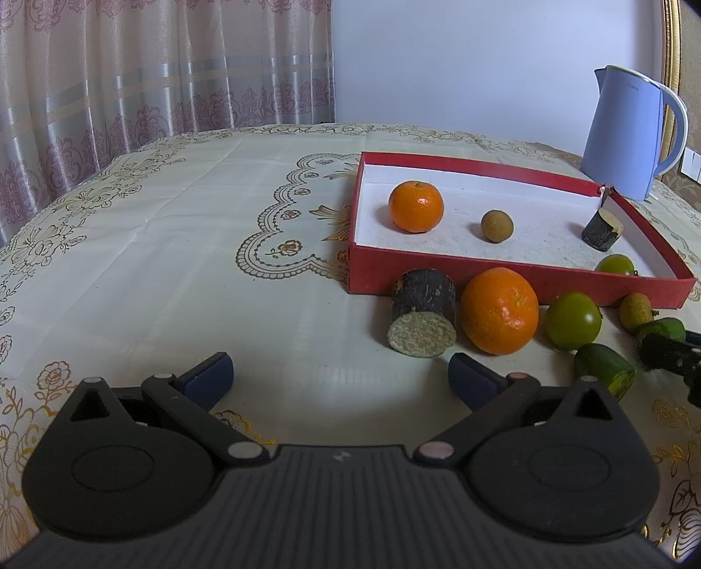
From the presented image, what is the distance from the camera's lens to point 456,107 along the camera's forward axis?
100.2cm

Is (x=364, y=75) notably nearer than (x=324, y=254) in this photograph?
No

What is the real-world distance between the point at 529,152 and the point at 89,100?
36.10 inches

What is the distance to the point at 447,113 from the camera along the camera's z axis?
103.1 centimetres

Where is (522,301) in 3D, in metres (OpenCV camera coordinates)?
(0.088, 0.012, 0.143)

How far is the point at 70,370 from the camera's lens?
0.136 meters

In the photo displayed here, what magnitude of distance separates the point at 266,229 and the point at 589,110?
1.175 m

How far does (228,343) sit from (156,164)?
1.367 feet

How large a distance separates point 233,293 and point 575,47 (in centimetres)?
122.4

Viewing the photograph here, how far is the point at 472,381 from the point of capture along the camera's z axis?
110 millimetres

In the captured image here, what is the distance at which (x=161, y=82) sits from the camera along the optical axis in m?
0.623

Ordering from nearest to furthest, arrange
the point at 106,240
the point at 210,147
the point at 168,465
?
the point at 168,465 < the point at 106,240 < the point at 210,147

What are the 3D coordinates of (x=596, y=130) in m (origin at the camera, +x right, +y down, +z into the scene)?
(0.450, -0.261, 0.403)

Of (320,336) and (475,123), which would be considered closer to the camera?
(320,336)

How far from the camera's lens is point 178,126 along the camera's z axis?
2.442ft

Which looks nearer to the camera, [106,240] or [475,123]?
[106,240]

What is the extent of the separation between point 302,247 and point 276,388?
11.9 cm

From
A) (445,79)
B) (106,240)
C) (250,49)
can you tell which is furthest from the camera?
(445,79)

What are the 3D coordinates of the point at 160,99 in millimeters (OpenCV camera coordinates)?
(-464, -454, 646)

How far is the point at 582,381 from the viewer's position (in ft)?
0.250

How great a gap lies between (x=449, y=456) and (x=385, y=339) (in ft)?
0.363

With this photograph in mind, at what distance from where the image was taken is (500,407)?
0.074 metres

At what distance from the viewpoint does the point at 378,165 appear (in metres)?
0.322
